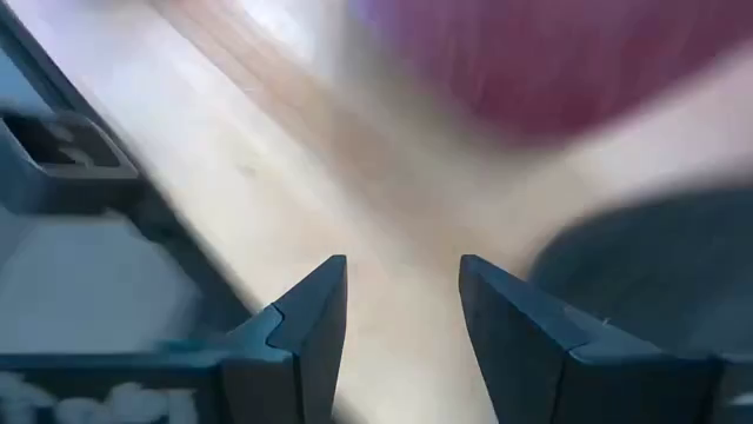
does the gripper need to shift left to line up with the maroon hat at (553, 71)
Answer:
No.
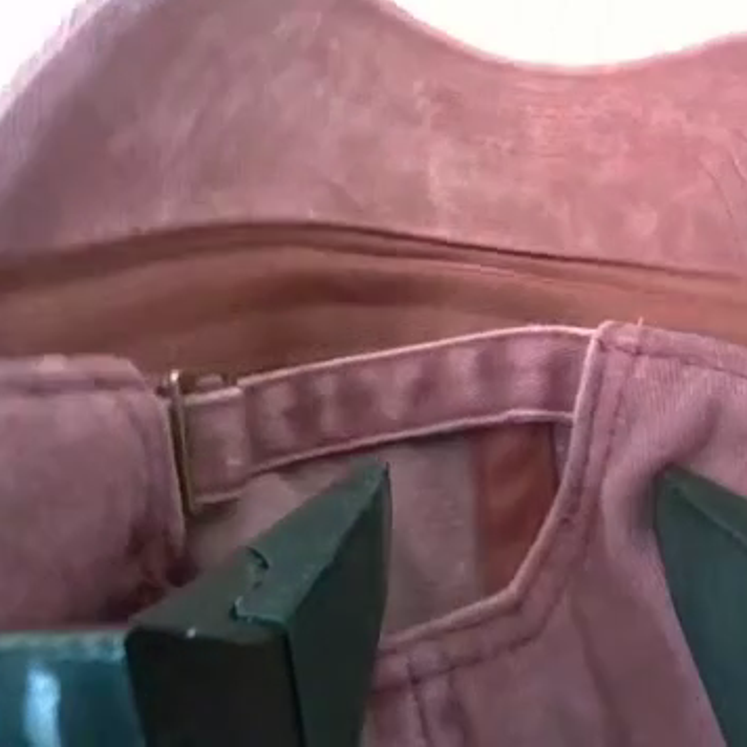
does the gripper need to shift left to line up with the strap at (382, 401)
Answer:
Yes.
